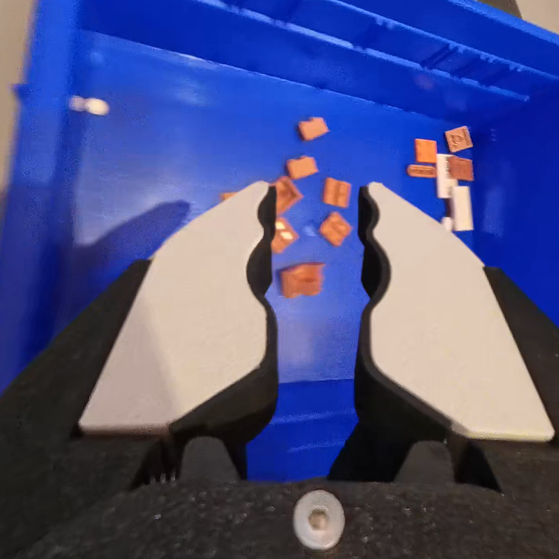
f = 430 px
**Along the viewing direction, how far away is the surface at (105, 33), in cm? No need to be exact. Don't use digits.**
Twenty-two centimetres

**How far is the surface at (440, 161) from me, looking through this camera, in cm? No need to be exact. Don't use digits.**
Thirty centimetres

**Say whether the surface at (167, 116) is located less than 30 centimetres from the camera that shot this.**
Yes

